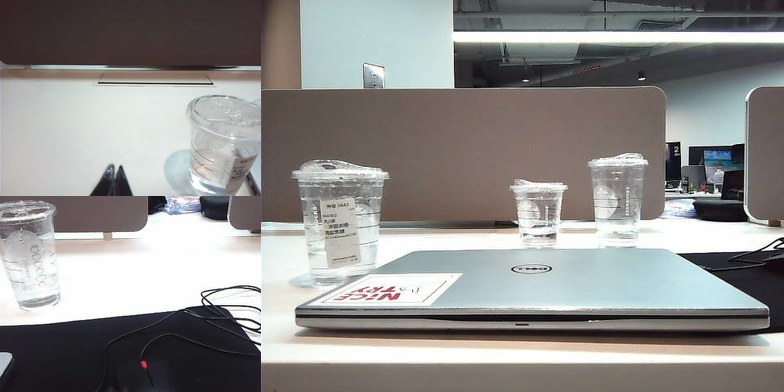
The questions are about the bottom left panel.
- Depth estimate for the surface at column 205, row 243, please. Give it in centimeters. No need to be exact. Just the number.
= 67
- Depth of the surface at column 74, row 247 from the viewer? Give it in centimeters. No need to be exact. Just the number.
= 67
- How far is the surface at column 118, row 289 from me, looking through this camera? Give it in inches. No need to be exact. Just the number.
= 19
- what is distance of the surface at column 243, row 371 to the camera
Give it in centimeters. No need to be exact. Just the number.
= 30
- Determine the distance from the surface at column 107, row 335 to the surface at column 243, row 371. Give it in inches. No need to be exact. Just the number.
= 7
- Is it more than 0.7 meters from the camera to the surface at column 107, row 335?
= no
